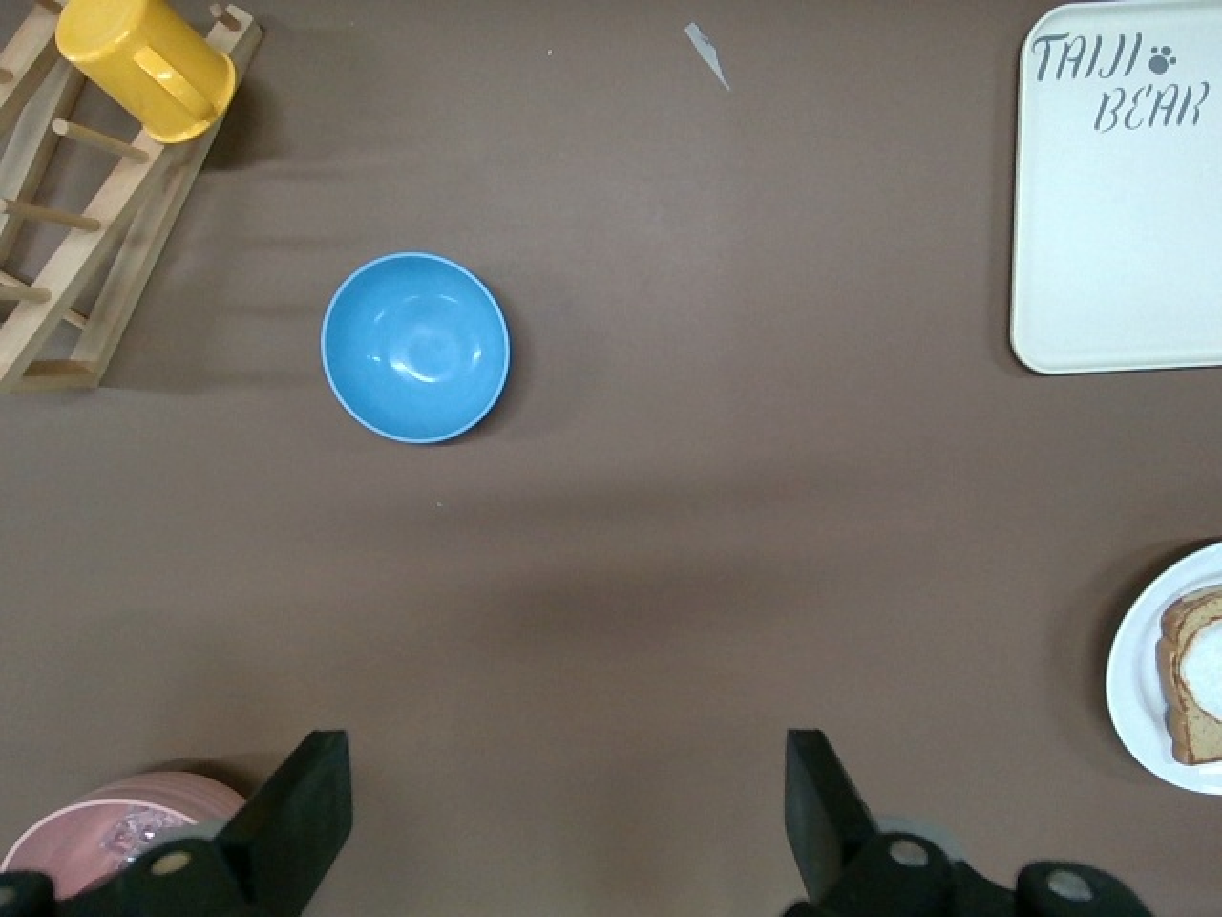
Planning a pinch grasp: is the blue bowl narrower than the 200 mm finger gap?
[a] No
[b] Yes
[b] Yes
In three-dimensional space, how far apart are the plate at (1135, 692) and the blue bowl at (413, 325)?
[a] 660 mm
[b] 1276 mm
[a] 660 mm
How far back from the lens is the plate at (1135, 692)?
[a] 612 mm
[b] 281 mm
[a] 612 mm
